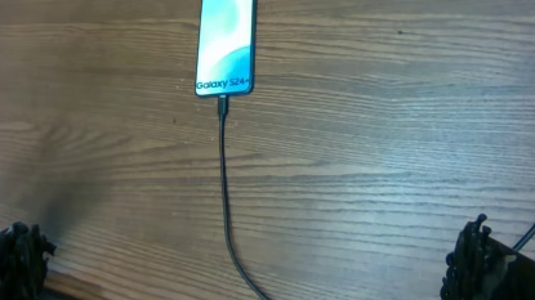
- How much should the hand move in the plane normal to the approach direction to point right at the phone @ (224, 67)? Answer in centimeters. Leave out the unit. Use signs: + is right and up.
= [-3.5, -10.7]
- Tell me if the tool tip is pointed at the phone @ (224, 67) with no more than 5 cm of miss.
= no
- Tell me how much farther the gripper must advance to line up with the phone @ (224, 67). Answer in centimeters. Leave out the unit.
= 39.9
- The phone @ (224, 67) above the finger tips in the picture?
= yes
